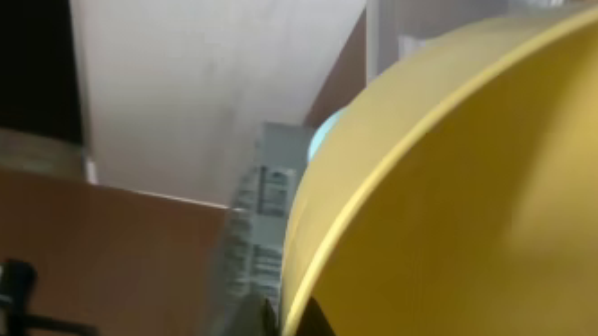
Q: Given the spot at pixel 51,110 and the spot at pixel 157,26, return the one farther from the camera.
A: the spot at pixel 51,110
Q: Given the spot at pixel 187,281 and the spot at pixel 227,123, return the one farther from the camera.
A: the spot at pixel 187,281
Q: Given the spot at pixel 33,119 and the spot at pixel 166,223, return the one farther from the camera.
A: the spot at pixel 166,223
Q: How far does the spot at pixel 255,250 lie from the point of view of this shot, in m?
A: 0.631 metres
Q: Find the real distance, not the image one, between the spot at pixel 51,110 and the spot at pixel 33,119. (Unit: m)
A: 0.054 metres
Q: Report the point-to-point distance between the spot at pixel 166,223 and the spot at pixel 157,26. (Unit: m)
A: 0.530 metres
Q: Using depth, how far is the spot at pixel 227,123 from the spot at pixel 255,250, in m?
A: 0.407 metres
